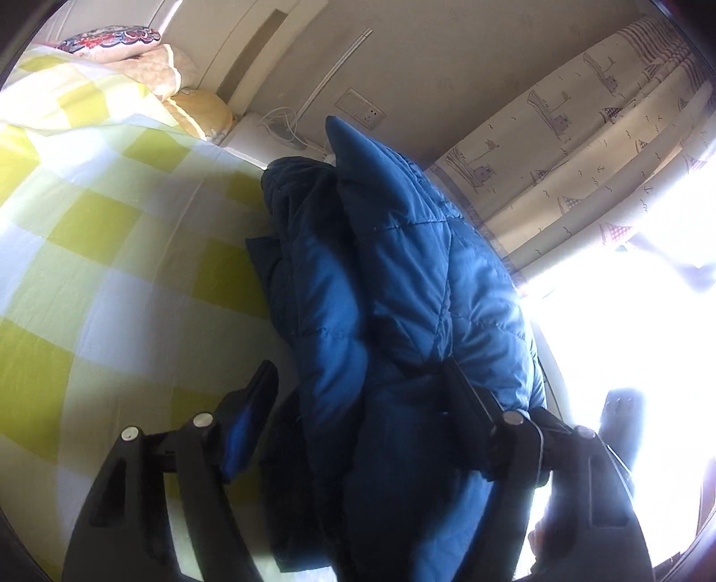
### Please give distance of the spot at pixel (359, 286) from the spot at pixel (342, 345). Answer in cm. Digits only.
2.7

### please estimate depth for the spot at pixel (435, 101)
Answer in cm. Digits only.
81.1

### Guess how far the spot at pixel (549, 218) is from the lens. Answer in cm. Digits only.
56.6

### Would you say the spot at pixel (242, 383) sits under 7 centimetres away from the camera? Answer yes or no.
no

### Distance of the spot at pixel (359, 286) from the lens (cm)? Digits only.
11.9

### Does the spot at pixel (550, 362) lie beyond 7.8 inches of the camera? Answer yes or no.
yes

